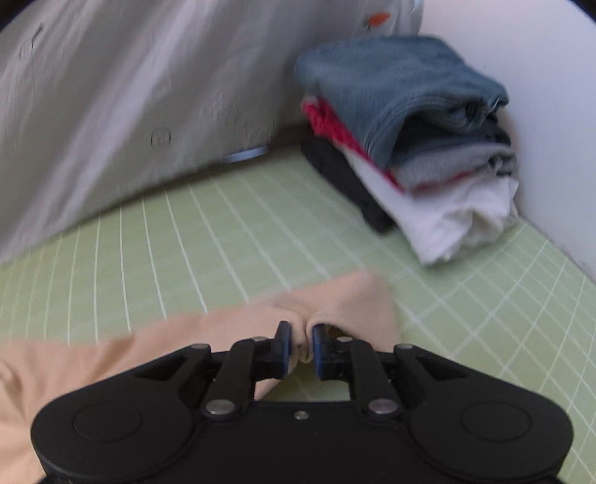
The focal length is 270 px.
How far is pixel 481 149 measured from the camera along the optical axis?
0.744 ft

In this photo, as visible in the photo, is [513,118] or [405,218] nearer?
[405,218]

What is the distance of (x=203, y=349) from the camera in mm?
84

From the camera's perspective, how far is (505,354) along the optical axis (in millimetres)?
189

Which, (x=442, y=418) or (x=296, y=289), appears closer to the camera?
(x=442, y=418)

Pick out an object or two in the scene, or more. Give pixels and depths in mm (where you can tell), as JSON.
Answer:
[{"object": "crumpled peach knit garment", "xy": [209, 335]}, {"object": "green grid-checked bedsheet", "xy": [223, 231], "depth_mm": 306}]

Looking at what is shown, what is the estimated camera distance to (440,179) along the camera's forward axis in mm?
223

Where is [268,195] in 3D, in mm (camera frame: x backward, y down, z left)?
(-361, -85, 47)

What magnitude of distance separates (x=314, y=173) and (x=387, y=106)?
21.9 cm

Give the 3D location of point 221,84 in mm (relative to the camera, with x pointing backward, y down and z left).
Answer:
(-302, -230, 108)

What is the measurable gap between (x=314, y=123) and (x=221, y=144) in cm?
13.5

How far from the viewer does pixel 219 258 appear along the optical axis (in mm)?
274

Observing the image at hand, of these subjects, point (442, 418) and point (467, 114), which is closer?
point (442, 418)

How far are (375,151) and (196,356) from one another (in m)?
0.207

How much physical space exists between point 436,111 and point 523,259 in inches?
8.93

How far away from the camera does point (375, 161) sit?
221 mm

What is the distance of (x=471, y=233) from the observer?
0.827ft

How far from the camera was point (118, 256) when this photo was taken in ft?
0.900
